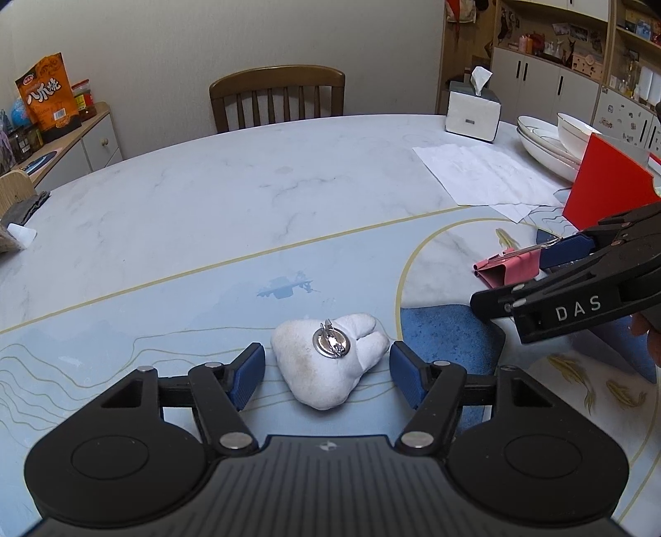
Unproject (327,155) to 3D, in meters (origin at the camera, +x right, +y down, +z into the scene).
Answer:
(0.001, -0.145, 0.356)

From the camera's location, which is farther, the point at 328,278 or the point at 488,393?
the point at 328,278

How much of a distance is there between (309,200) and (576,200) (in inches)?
11.65

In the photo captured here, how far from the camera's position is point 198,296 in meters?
0.20

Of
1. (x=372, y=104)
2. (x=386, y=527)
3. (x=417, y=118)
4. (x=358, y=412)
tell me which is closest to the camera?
(x=386, y=527)

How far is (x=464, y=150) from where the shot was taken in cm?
37.1

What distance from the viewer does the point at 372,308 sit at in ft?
0.63

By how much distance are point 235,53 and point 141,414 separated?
1.09 meters

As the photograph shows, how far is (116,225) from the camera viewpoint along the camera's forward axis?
26.5 cm

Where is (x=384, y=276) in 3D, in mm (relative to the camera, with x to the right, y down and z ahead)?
(40, 0, 212)

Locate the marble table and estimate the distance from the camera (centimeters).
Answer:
(231, 198), 28.7 centimeters

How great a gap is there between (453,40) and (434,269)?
10.318 ft

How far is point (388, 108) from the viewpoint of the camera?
1127mm

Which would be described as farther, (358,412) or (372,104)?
(372,104)

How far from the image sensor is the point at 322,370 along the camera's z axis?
13.4cm

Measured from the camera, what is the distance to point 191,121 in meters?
0.90

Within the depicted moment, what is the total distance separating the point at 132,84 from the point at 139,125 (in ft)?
0.51

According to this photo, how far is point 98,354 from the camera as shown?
161mm

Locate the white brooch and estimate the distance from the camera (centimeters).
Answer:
(331, 364), 13.6 centimeters
